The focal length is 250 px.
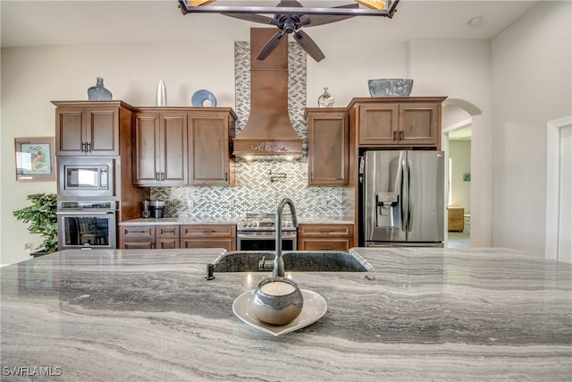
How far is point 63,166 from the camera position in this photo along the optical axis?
305 centimetres

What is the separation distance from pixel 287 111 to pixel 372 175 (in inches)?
52.2

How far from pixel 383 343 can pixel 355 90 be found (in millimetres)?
3533

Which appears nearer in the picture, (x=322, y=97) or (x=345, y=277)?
(x=345, y=277)

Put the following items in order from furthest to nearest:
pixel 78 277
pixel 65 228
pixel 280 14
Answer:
1. pixel 65 228
2. pixel 280 14
3. pixel 78 277

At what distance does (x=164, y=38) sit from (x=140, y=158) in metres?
1.73

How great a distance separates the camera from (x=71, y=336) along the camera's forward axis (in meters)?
0.71

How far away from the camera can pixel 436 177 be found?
9.39ft

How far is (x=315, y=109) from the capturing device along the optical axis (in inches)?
128

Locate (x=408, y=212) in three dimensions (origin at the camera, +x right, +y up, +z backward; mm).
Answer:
(1400, -244, -2863)

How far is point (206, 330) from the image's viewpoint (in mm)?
744

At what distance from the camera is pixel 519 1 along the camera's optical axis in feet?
9.09

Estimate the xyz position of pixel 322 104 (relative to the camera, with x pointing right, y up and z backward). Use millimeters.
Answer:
(492, 1178, -3414)

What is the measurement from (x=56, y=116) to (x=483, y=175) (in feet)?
18.5

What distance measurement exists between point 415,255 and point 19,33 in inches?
211

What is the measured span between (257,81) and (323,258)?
2.48 meters

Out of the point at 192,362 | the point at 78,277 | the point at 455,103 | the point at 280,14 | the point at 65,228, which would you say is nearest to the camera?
the point at 192,362

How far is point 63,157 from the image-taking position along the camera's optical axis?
3055mm

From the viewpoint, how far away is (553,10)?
264cm

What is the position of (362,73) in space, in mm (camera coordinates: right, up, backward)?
(1095, 1678, -3602)

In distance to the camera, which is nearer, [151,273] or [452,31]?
[151,273]

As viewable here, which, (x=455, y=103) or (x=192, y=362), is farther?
(x=455, y=103)

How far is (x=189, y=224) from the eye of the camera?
3064 millimetres
